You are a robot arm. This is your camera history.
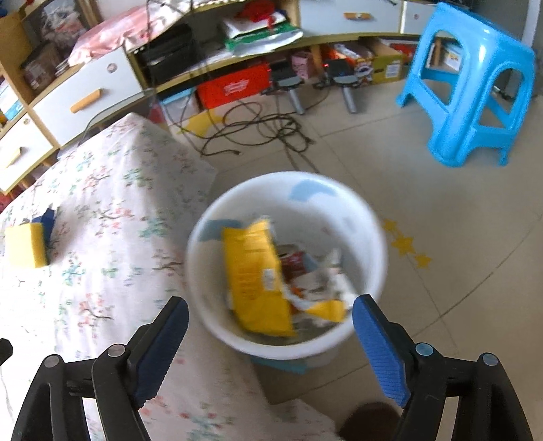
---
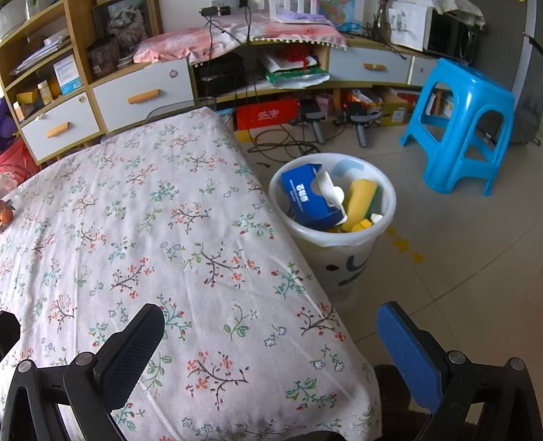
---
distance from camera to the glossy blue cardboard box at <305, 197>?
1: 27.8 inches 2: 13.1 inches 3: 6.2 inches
2
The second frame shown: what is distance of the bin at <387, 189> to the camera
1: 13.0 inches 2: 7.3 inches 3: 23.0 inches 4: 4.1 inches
1
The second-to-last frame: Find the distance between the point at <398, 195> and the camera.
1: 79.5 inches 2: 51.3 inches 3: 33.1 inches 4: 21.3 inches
4
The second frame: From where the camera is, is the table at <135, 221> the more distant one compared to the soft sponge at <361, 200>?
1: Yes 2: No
2
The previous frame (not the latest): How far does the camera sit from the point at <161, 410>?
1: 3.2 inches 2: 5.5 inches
2
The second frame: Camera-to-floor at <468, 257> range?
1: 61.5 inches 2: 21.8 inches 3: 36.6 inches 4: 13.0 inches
2
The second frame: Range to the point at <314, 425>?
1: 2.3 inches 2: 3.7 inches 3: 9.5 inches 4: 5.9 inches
4
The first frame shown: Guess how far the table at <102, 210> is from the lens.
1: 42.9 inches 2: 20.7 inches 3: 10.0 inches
3
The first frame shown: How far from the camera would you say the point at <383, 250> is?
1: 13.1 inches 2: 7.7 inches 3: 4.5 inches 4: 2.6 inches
2
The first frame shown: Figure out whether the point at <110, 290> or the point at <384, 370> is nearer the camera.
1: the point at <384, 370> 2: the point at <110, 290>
1
